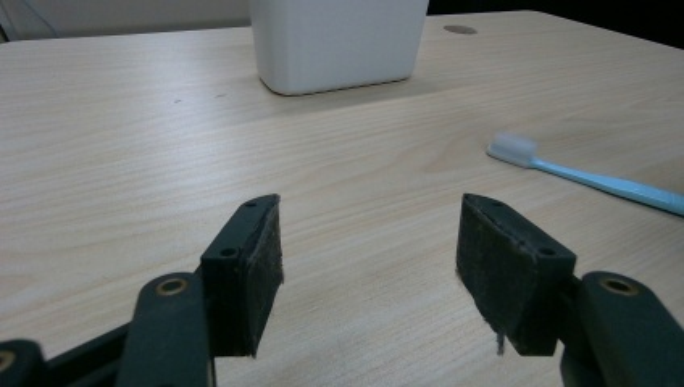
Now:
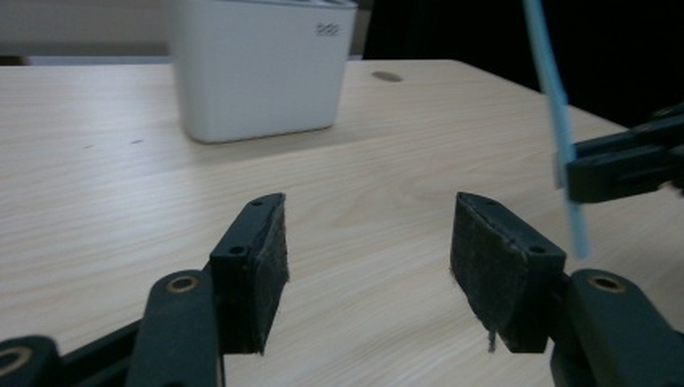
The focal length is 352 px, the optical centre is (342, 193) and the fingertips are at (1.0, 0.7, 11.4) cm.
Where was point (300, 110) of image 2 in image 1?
[380, 60]
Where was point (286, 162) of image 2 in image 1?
[367, 111]
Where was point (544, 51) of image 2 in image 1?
out of view
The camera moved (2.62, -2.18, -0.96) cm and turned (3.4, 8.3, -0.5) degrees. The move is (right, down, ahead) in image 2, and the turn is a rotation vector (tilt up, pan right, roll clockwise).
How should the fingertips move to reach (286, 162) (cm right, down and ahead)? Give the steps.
Same point in image 1: (367, 111)
Lens distortion: small
Without the rotation = (367, 111) rotated by (-3.4, -8.3, 0.5) degrees = (317, 133)
Disparity in x = 317 − 286 = 31 px
Pixels from centre = 317 − 342 = -25 px
Depth = (focal length × move right − pixels from centre × move ahead) ÷ disparity = (352 × 2.62 − (-25) × (-0.96)) ÷ 31 = (922.24 − 24) ÷ 31 = 898.24 ÷ 31 = 29.0 cm
Right of the camera = (x − centre x) × depth ÷ focal length = (286 − 342) × 29.0 ÷ 352 = -4.6 cm
Down from the camera = (y − centre y) × depth ÷ focal length = (162 − 193) × 29.0 ÷ 352 = -2.6 cm
Offset = (right, down, depth) − fingertips = (-4.6, -2.6, 29.0) − (1.0, 0.7, 11.4) = (-5.6, -3.3, 17.6) cm
Between the fingers? no
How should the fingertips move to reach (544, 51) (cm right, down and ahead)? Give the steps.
Same point in image 1: out of view, so can't triangulate
Estimated depth ≈ 16.6 cm
Right of the camera ≈ 9.7 cm
Down from the camera ≈ -6.8 cm
Offset = (right, down, depth) − fingertips = (9.7, -6.8, 16.6) − (1.0, 0.7, 11.4) = (8.7, -7.5, 5.2) cm
Between the fingers? no
